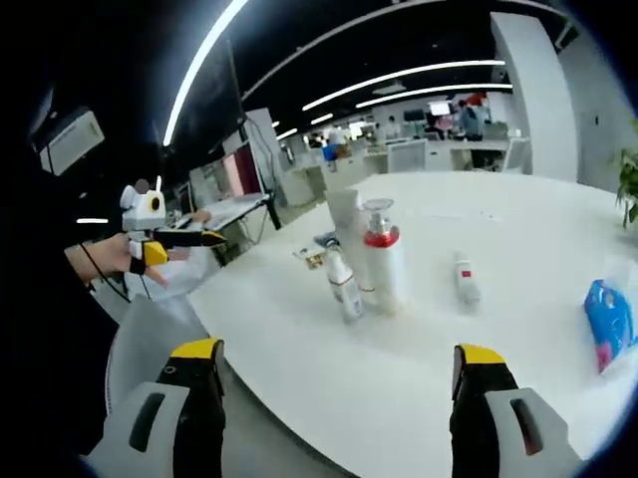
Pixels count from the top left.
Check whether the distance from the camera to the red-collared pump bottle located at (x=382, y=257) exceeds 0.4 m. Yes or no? no
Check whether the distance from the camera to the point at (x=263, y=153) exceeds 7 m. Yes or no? no
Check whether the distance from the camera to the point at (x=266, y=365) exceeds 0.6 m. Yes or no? no
